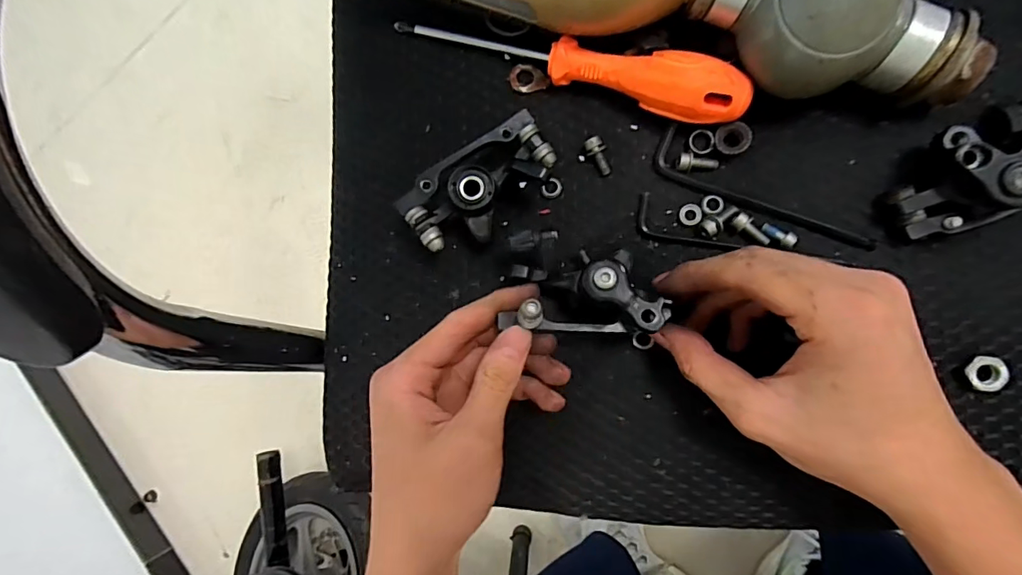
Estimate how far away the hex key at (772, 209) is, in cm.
26.3
